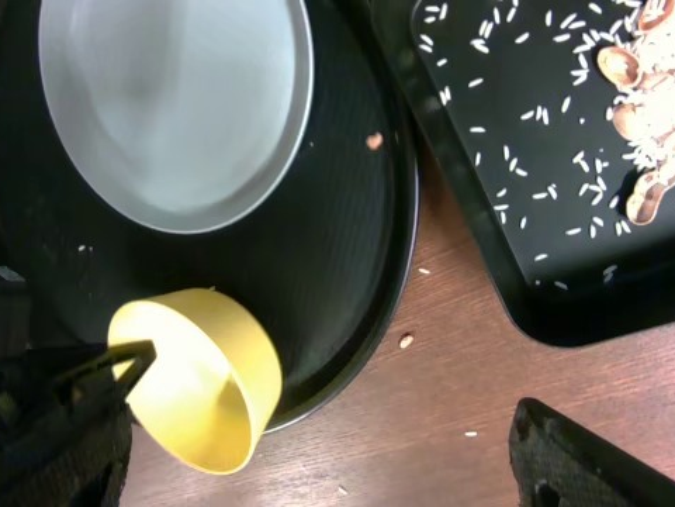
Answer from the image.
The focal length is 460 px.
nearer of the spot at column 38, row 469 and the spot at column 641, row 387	The spot at column 38, row 469.
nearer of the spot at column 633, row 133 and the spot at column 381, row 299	The spot at column 633, row 133.
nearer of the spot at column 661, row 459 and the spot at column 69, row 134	The spot at column 661, row 459.
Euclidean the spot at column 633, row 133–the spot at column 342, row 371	7.8 inches.
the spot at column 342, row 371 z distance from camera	11.3 inches.
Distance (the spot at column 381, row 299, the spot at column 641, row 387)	5.6 inches.
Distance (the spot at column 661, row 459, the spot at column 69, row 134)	16.1 inches.
